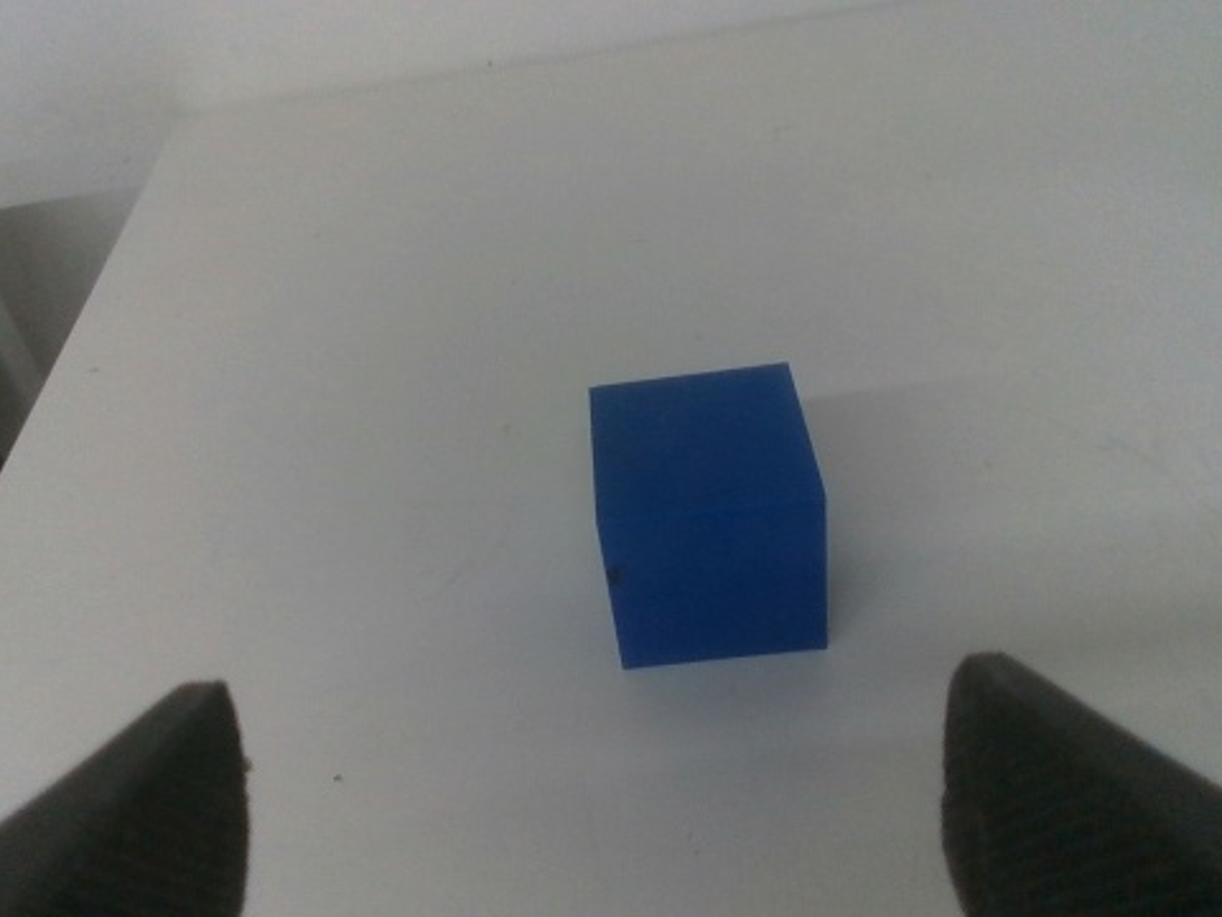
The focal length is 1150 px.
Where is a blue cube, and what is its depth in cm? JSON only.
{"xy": [711, 505], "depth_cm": 23.2}
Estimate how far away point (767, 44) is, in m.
0.553
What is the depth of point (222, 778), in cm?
11.2
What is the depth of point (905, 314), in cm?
36.3
